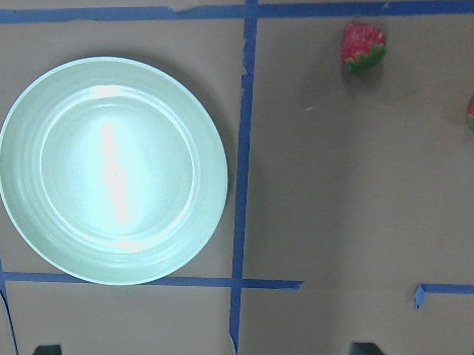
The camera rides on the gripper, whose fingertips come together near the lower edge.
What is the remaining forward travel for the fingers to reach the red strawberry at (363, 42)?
Approx. 21.7 cm
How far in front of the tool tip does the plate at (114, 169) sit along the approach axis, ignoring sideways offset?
Approx. 26.8 cm
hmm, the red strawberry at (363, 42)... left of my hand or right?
Right
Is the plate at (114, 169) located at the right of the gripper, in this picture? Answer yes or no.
No
